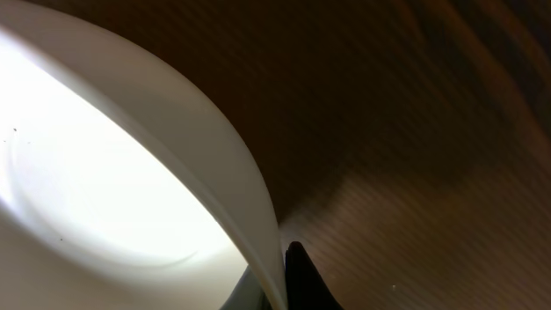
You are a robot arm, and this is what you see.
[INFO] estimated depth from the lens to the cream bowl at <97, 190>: 125 millimetres
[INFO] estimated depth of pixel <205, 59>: 101 millimetres
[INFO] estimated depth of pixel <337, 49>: 96 millimetres
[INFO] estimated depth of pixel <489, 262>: 132 millimetres
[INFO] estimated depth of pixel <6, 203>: 130 millimetres
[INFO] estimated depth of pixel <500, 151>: 107 millimetres
